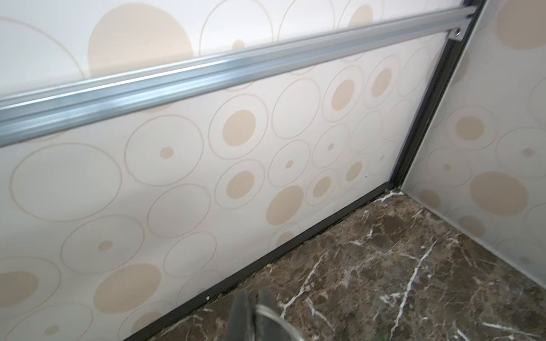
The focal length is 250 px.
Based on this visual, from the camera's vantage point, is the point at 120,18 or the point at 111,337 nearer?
the point at 120,18

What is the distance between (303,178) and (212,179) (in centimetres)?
22.7

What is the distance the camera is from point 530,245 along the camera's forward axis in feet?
2.062

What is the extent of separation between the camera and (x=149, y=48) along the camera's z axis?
9.51 inches

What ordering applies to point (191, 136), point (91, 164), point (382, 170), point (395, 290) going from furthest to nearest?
point (382, 170)
point (395, 290)
point (191, 136)
point (91, 164)

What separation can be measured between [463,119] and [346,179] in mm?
307

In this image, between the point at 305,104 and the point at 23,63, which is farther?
the point at 305,104

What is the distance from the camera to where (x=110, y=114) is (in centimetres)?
22.8

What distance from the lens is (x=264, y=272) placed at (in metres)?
0.554

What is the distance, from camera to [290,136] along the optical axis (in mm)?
456

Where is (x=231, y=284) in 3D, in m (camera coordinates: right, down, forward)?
(-0.091, 0.230, 0.539)

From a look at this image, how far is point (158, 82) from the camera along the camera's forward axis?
24.2 cm

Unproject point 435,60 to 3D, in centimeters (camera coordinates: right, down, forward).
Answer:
(37.9, -24.3, 61.2)

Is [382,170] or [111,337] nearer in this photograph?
[111,337]

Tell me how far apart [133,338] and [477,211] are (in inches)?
33.17

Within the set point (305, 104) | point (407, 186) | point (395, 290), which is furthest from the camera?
point (407, 186)

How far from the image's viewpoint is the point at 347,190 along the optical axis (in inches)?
27.92

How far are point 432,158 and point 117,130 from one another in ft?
2.554

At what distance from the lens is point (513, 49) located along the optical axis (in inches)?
21.05

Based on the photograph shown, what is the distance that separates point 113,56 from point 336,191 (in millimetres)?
576

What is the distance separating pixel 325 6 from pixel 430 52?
0.365m

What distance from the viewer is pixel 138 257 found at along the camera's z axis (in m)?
0.390

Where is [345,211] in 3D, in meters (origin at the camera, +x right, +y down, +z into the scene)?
(0.199, 0.105, 0.718)
